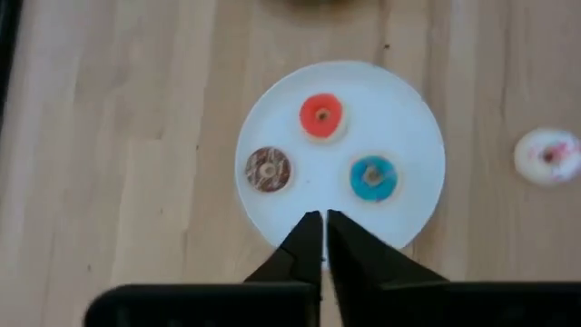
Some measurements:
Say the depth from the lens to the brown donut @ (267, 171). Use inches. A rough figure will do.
12 in.
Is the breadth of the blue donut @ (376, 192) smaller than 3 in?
Yes.
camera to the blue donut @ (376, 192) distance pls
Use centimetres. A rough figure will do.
Somewhere near 28 cm.
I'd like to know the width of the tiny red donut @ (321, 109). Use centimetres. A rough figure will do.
I'd put it at 4 cm.
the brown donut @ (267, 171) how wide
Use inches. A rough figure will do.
2 in wide.
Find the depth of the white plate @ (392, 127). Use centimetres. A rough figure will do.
29 cm.
